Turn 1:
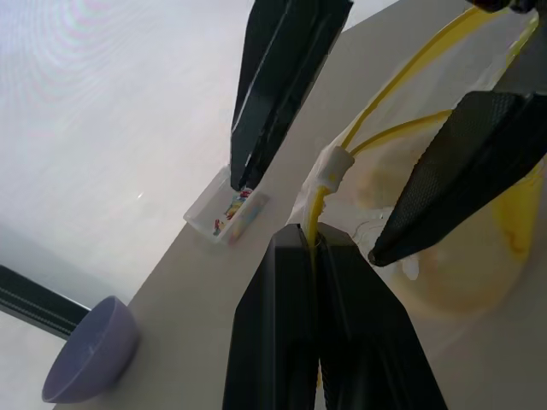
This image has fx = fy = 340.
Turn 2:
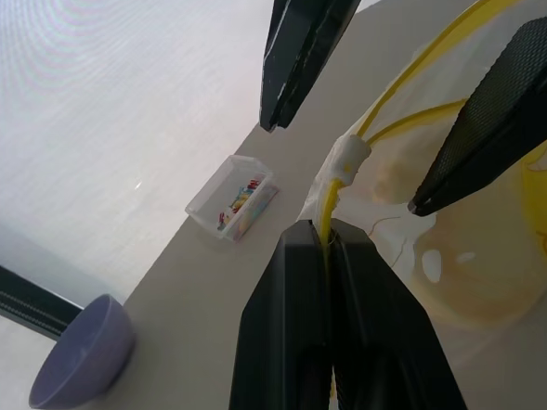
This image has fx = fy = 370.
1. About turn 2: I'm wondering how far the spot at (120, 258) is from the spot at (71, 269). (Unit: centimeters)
10.1 centimeters.
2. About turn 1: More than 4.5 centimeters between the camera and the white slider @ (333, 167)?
Yes.
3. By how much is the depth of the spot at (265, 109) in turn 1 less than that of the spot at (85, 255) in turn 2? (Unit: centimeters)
74.6 centimeters.
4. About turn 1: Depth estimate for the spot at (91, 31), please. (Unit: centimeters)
68.5 centimeters.
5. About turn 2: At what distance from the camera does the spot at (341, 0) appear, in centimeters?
7.3 centimeters.
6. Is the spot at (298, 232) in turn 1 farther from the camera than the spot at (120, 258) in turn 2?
No.
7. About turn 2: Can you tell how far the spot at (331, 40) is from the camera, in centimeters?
8.0 centimeters.
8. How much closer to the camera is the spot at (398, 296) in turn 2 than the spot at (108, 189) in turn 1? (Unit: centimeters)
72.9 centimeters.
